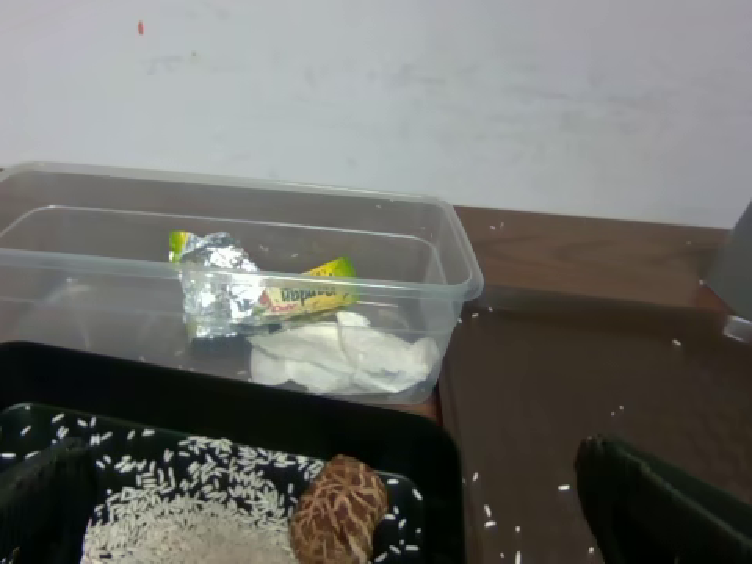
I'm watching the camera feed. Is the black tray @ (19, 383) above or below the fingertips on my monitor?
above
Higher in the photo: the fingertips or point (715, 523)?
the fingertips
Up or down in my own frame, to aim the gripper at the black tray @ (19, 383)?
down
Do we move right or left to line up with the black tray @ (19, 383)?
left
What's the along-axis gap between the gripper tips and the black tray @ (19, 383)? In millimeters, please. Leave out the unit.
170
